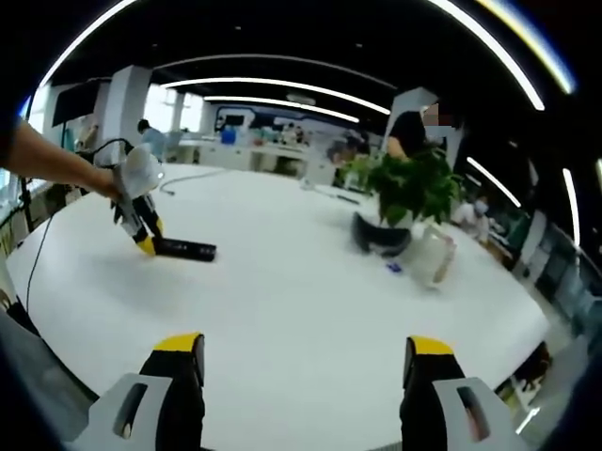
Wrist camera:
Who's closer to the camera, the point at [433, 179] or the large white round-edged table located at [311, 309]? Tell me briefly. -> The large white round-edged table located at [311, 309] is closest.
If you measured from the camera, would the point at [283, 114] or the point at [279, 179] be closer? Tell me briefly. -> Looks like the point at [279, 179].
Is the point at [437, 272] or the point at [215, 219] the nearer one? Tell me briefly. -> It's the point at [437, 272].
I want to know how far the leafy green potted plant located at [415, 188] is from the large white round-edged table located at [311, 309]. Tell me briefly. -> My estimate is 0.400 m.
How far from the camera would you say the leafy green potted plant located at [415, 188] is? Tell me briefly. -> Its depth is about 0.448 m.
